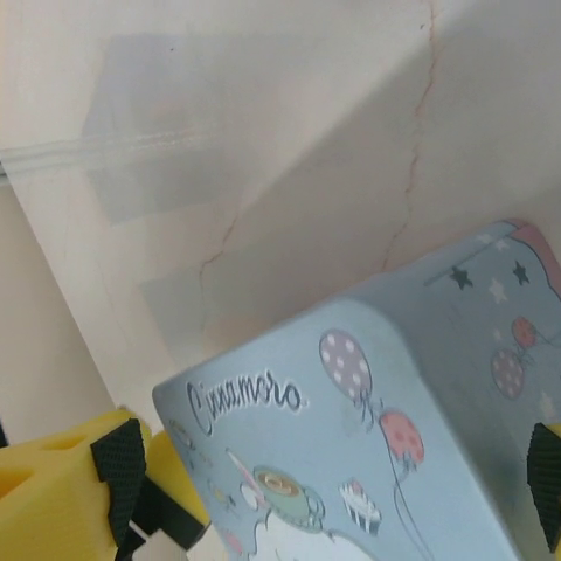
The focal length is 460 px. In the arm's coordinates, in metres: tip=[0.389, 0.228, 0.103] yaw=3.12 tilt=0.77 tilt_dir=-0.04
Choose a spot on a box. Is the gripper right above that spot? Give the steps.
Box: pixel (426, 396)
Spot straight below the gripper: (375, 414)
Offset right in the image ~ 0.012 m
Offset up in the image ~ 0.012 m
Image right, in the arm's axes = (cos(yaw), sin(yaw)) = (cos(3.12), sin(3.12)) = (-1.000, 0.022)
Image up, in the arm's axes = (-sin(yaw), cos(yaw)) = (-0.022, -1.000)
Move = offset right * image right + offset up * image up = 0.012 * (-1.000, 0.022) + 0.012 * (-0.022, -1.000) = (-0.012, -0.012) m
New position = tip + move = (0.389, 0.228) + (-0.012, -0.012) = (0.377, 0.216) m
Length of the move = sqrt((-0.012)**2 + (-0.012)**2) = 0.017 m
Lined up (within 0.02 m)? 0.017 < 0.02, so yes
